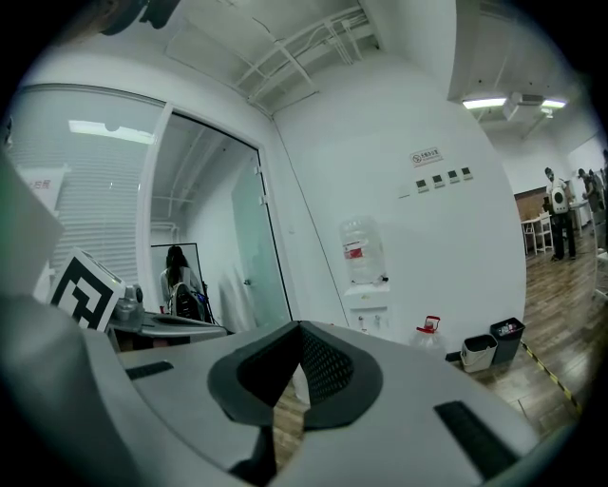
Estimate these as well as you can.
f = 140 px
Operator: Camera distance of the spot at pixel column 294, row 143 (cm)?
Robot: 138.8 cm
Operator: Please report the distance between the lens and the spot at pixel column 340, row 277. Give it in cm.
Robot: 119.0 cm
Operator: Distance of the spot at pixel column 315, row 285 from the lens (cm)?
Robot: 130.9 cm
